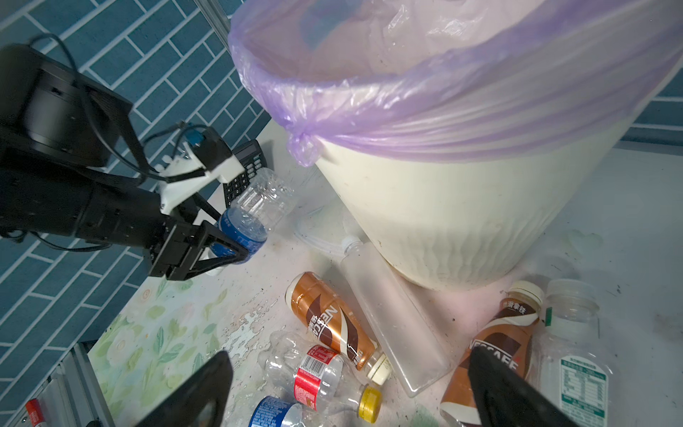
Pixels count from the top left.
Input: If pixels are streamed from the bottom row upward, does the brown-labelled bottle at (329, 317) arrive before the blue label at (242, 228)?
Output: yes
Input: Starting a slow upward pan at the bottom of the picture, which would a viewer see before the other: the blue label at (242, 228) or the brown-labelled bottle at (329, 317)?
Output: the brown-labelled bottle
